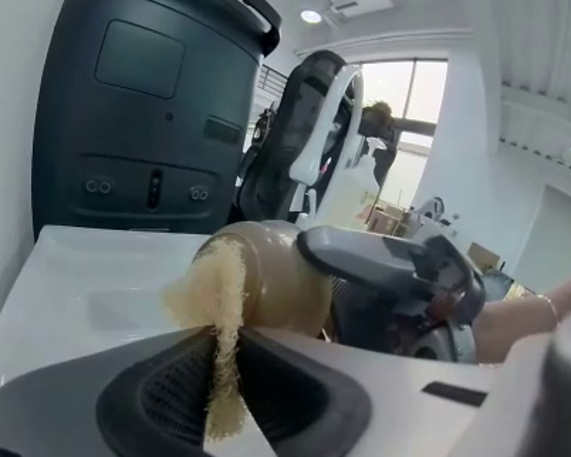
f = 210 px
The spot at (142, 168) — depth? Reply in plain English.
The camera sees the spot at (142, 168) at a depth of 34.9 centimetres.

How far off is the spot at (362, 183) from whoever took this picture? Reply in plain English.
From the look of it, the spot at (362, 183) is 45.7 centimetres from the camera.

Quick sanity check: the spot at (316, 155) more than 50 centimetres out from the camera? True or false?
false

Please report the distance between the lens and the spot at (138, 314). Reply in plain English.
The spot at (138, 314) sits 22.1 centimetres from the camera.

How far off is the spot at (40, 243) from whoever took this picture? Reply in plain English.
The spot at (40, 243) appears at a camera distance of 16.0 centimetres.

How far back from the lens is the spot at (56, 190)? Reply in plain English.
The camera is separated from the spot at (56, 190) by 23.6 centimetres.

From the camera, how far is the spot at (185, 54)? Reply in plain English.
The spot at (185, 54) appears at a camera distance of 31.7 centimetres.

